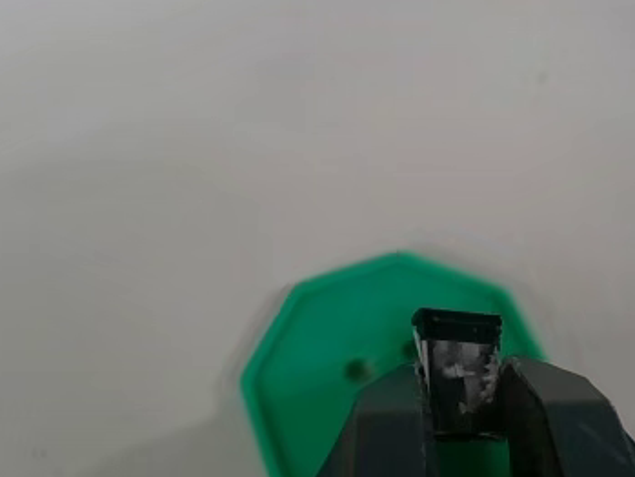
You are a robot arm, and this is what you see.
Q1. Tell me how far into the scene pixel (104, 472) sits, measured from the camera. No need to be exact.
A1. Pixel (104, 472) is at a depth of 11 cm.

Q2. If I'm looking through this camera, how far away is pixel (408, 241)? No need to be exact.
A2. The camera is separated from pixel (408, 241) by 14 cm.

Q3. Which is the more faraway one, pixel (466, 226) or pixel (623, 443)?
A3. Ranking pixel (466, 226) and pixel (623, 443) by depth, the farther comes out as pixel (466, 226).

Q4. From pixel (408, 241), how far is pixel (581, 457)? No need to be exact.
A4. distance from pixel (408, 241) to pixel (581, 457) is roughly 7 cm

